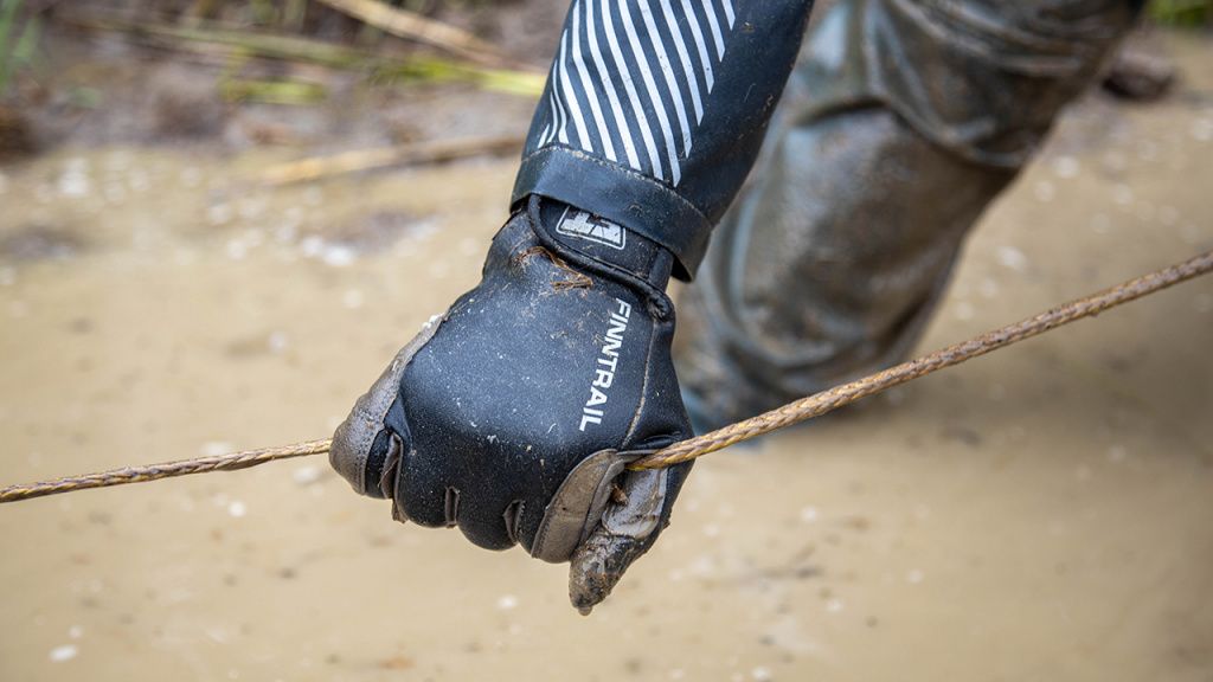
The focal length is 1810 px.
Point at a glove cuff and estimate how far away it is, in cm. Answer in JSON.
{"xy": [601, 243], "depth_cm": 75.4}
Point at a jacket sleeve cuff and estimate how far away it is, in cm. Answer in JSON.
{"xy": [617, 199], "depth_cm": 75.2}
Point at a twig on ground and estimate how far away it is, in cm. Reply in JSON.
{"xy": [387, 158], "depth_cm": 157.3}
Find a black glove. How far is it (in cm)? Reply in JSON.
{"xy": [534, 400], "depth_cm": 72.4}
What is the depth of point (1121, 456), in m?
1.15
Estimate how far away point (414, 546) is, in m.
1.04
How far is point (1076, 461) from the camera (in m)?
1.14
